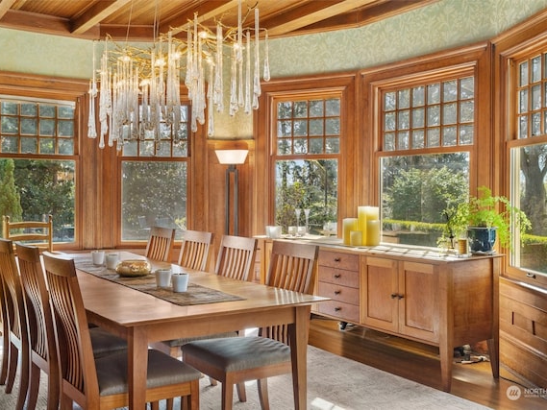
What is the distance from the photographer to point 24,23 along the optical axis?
19.0ft

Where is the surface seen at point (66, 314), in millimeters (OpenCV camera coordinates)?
(-930, 493, 2671)

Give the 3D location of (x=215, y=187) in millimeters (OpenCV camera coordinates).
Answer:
(-630, -189, 6493)

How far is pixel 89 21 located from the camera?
18.4ft

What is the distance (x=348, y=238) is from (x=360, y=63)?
1.73 meters

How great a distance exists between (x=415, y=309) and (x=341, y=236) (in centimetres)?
162

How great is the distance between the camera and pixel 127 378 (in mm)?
2631

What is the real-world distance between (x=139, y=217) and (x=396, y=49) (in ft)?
10.4

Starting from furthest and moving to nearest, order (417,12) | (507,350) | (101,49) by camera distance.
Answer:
(101,49), (417,12), (507,350)

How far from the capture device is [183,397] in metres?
2.86

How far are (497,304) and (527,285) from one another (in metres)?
0.26

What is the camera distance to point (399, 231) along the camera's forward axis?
5.43 m

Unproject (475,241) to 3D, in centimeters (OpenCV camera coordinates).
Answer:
(145, 26, 427)

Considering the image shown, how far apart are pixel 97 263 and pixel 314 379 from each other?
173 cm

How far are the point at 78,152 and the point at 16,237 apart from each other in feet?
3.59

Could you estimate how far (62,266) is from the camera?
2.57 m

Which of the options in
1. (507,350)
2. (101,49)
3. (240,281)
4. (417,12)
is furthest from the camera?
(101,49)

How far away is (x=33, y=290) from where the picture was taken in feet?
9.97

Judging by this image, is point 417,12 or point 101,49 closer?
point 417,12

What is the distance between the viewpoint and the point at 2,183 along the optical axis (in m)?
5.87

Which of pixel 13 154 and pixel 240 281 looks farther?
pixel 13 154

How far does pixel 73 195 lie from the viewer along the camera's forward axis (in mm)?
6219

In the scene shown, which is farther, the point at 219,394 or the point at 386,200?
the point at 386,200
